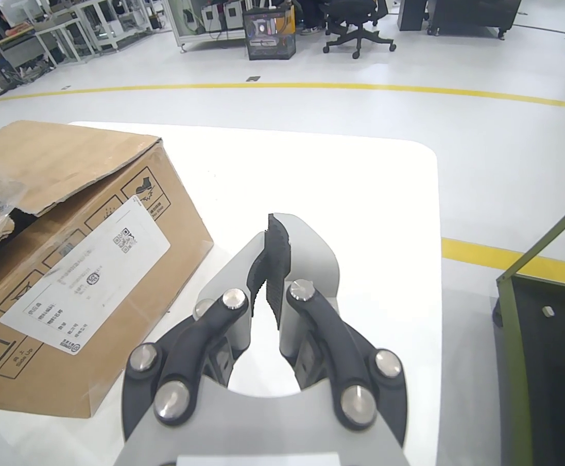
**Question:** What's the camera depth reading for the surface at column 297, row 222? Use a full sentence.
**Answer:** The range from the camera to the surface at column 297, row 222 is 11.5 cm.

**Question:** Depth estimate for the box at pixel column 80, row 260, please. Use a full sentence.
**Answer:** From the lens, the box at pixel column 80, row 260 is about 18.6 cm away.

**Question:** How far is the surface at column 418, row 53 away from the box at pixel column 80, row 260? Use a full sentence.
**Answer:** Going straight from the surface at column 418, row 53 to the box at pixel column 80, row 260 covers 304.0 cm.

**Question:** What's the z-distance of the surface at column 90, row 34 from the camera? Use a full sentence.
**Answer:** The distance from the camera to the surface at column 90, row 34 is 353.6 cm.

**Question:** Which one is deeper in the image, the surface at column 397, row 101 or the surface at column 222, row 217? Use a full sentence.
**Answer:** Of the pair the surface at column 222, row 217 and the surface at column 397, row 101, the one farther out is the surface at column 397, row 101.

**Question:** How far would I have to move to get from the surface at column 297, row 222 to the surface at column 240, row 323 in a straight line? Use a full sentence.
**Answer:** The 3D distance between the surface at column 297, row 222 and the surface at column 240, row 323 comes to 5.2 cm.

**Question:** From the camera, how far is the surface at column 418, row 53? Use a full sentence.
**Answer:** The surface at column 418, row 53 has a depth from the camera of 225.2 cm.

